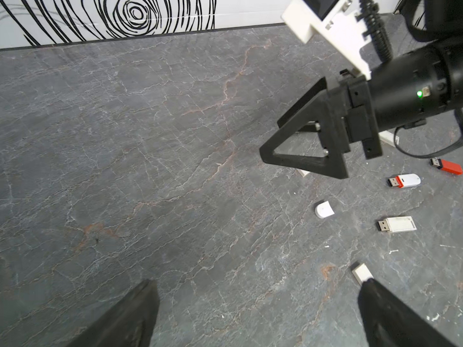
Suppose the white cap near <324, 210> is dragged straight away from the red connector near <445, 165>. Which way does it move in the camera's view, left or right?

left

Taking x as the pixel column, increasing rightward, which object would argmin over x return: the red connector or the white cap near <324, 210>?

the white cap

